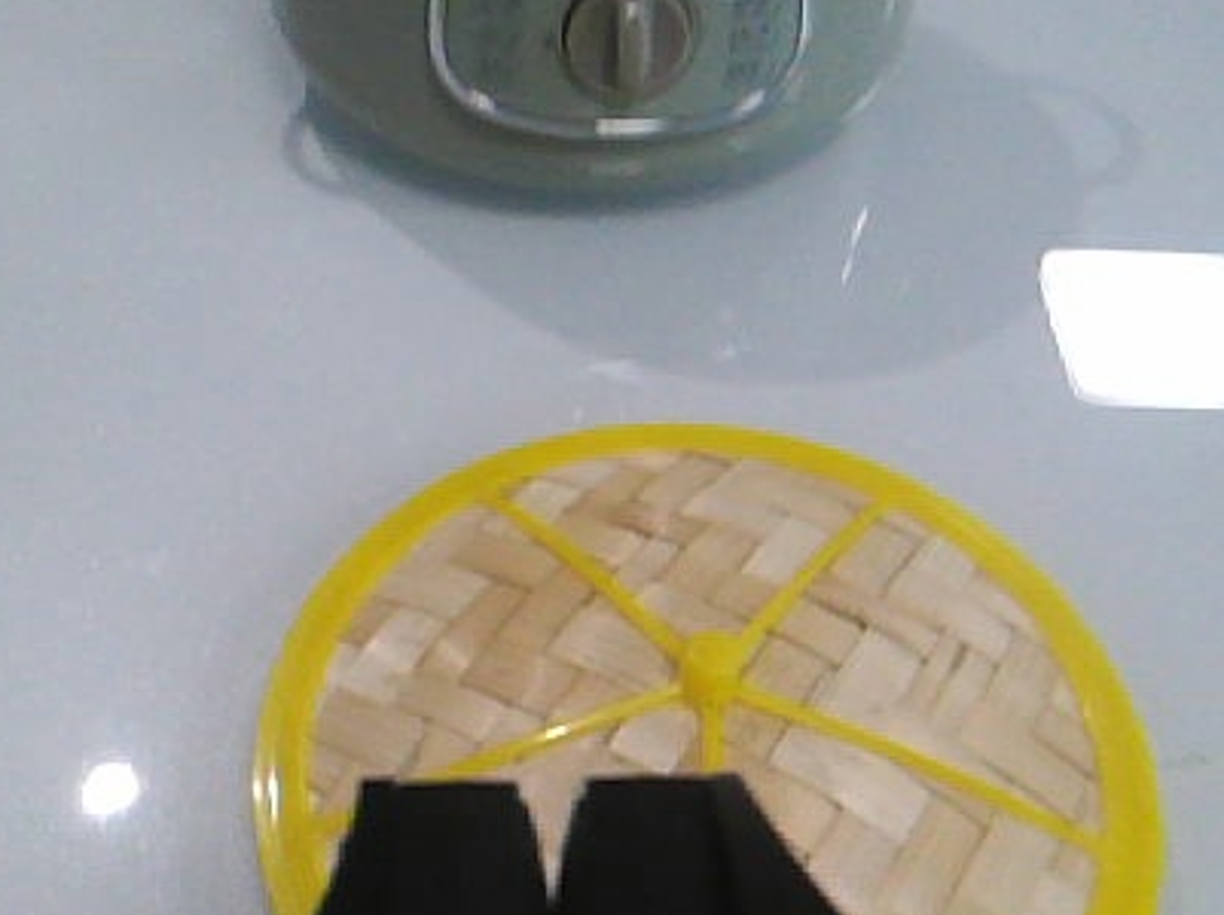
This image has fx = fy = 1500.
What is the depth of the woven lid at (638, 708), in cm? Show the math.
True span ~ 21.6 cm
Edge pixels: (289, 640), (1154, 810)
Span in the image = sqrt((1154 - 289)**2 + (810 - 640)**2) = 882 px
Distance = focal length * true span / span in the image = 1500 * 21.6 / 882 = 36.7 cm
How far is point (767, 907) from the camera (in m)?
0.099
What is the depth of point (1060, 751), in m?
0.366
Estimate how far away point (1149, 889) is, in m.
0.347
